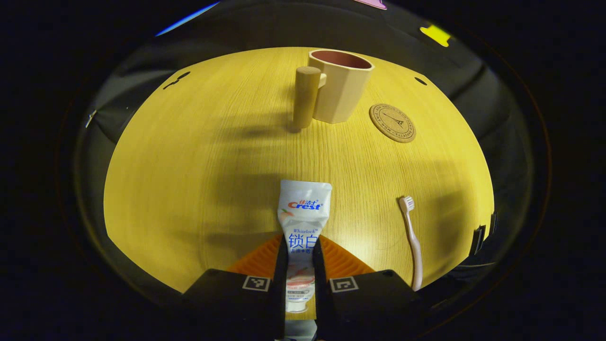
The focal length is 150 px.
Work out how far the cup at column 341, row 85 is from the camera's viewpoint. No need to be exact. 5 in
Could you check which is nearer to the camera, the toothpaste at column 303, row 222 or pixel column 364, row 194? the toothpaste at column 303, row 222
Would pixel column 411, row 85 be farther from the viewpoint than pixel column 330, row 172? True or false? true
